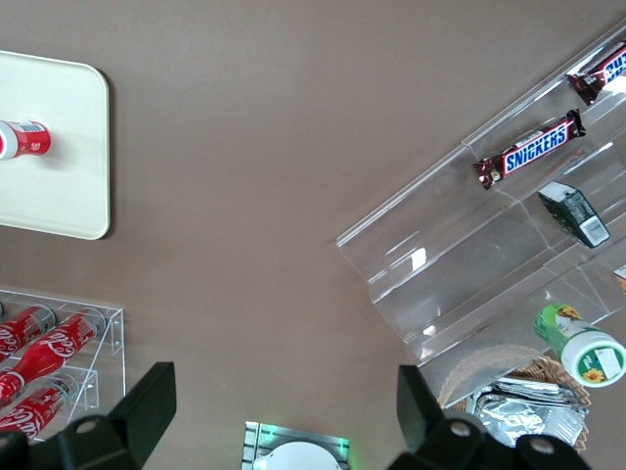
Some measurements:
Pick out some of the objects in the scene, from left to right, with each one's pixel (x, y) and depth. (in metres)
- clear plastic bin: [459, 269]; 0.604 m
- snickers chocolate bar: [490, 170]; 0.506 m

